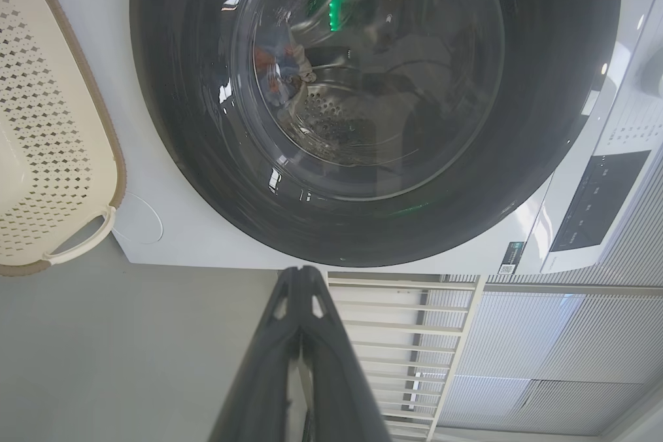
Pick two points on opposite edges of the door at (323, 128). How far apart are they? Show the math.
Real span ≈ 43.6 cm
Edges: (156, 128), (582, 128)
Span in the image = 582 − 156 = 426 px
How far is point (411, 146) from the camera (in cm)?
40.7
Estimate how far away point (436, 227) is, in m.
0.405
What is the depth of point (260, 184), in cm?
42.5
